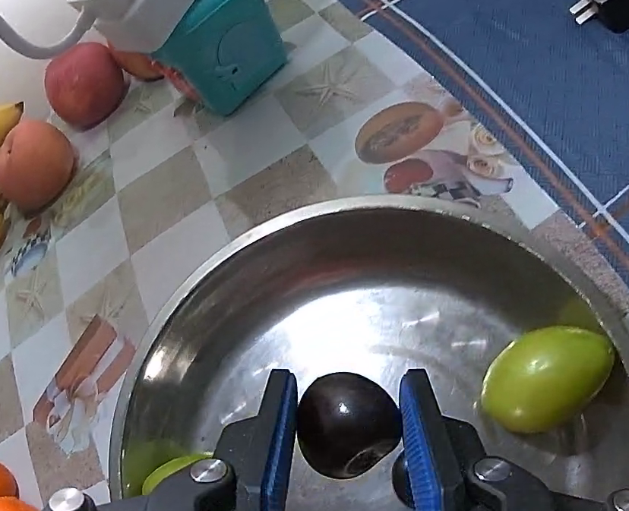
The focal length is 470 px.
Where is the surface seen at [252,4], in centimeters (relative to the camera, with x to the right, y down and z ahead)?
(-4.1, -16.0, 26.5)

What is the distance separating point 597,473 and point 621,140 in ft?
0.56

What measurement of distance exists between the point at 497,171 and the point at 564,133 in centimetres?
4.7

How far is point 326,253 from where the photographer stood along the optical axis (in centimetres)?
21.9

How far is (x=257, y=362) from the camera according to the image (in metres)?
0.23

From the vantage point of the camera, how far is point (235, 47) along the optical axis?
0.28m

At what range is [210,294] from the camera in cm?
22.0

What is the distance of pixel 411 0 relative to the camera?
309 mm

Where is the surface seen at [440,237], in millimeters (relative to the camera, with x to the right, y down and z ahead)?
(54, -8, 196)

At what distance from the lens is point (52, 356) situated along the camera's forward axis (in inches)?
10.93

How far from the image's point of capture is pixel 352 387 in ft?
0.38

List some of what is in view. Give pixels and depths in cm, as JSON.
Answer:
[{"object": "bowl", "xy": [269, 227], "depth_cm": 21.7}, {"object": "blue cloth", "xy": [610, 136], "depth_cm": 21.1}, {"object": "dark plum", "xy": [346, 424], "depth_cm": 11.1}, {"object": "green fruit", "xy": [547, 378], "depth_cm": 14.3}]

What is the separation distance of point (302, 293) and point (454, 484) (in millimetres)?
158

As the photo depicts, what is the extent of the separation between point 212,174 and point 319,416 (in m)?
0.21

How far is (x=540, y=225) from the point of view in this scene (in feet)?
0.67

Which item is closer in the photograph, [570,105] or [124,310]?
[570,105]

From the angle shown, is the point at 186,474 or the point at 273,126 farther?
the point at 273,126

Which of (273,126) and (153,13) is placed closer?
(153,13)
